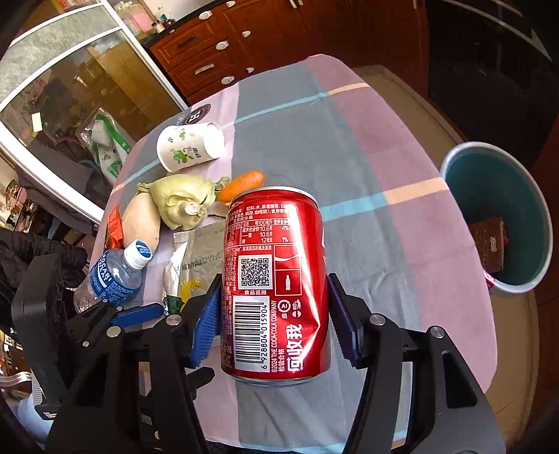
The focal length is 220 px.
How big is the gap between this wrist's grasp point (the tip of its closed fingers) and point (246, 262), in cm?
4.4

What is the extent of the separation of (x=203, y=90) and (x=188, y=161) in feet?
3.738

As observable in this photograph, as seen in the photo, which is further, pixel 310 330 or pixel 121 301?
pixel 121 301

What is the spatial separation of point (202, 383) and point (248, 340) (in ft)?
0.313

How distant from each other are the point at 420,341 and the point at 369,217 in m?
0.128

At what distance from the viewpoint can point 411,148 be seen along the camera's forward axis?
0.191 meters

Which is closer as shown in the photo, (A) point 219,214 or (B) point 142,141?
(A) point 219,214

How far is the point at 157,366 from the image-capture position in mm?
50

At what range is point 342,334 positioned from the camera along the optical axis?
79 mm

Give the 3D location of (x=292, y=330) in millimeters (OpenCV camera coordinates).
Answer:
(6, 42, 78)

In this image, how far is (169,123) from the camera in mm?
454

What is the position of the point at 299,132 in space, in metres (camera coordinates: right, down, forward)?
(0.030, -0.119, 0.258)

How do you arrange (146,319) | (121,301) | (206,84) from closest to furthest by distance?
1. (146,319)
2. (121,301)
3. (206,84)

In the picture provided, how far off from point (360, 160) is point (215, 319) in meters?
0.200

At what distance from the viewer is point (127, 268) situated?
0.206m

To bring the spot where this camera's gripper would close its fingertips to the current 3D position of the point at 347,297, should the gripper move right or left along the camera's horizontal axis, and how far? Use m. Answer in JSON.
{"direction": "right", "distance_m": 0.031}

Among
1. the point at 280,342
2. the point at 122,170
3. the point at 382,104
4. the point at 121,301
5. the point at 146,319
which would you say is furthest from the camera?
the point at 122,170

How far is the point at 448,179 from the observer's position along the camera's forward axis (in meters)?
0.248

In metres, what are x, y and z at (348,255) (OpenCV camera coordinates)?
(0.060, 0.025, 0.170)

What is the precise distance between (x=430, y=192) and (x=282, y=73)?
0.376m

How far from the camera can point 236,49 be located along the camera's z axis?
2.912ft

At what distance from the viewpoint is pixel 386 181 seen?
0.186 meters

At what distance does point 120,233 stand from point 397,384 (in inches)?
12.19

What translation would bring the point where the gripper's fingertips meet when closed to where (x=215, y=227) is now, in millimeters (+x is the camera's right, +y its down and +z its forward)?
(-68, -34, 100)

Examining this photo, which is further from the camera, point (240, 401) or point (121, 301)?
point (121, 301)

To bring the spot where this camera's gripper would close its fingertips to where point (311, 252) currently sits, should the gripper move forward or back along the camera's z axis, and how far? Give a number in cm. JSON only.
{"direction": "back", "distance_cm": 3.5}

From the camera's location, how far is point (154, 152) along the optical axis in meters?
0.400
